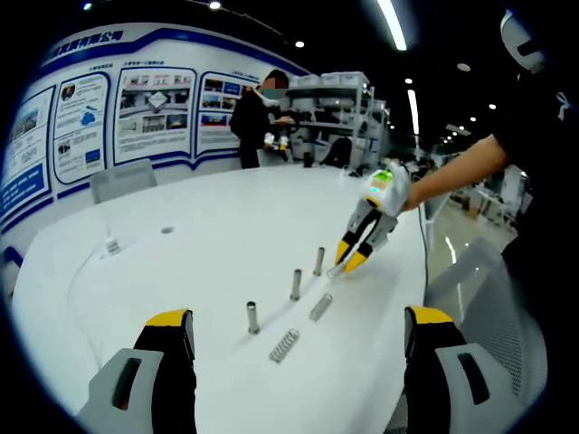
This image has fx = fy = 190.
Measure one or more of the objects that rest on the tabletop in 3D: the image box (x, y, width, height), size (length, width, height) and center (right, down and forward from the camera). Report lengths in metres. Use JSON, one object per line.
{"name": "metal cylindrical rod", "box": [247, 301, 13, 34], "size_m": [0.012, 0.011, 0.057], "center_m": [-0.047, 0.132, 0.217]}

